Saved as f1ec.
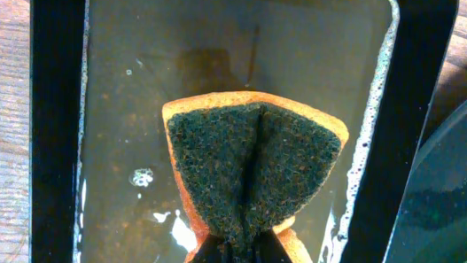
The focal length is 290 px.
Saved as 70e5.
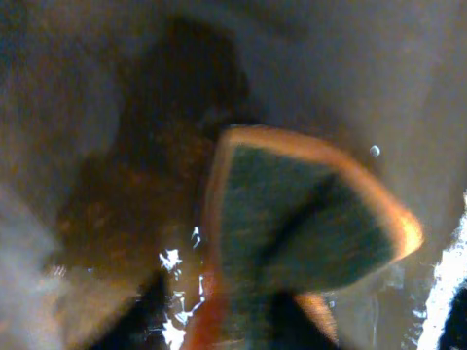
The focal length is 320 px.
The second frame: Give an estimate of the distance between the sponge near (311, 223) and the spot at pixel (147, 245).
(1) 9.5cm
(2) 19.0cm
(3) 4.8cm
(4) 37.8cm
(3)
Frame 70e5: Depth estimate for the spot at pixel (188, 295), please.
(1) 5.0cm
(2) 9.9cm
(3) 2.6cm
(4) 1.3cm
(2)
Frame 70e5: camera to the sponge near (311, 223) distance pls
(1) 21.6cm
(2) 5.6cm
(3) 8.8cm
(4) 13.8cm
(3)
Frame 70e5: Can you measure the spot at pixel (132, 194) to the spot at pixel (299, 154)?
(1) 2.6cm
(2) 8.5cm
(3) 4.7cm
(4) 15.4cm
(3)
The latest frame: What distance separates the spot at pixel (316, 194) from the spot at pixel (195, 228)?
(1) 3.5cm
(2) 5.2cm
(1)
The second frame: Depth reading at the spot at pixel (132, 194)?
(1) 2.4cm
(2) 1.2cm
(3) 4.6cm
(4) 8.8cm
(4)
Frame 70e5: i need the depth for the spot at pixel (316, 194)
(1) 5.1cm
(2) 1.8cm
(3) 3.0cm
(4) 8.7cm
(4)
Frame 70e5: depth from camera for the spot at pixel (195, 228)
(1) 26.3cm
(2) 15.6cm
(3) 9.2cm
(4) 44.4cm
(3)
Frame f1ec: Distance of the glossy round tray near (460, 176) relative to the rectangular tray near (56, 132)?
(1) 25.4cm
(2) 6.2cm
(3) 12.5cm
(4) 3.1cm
(1)
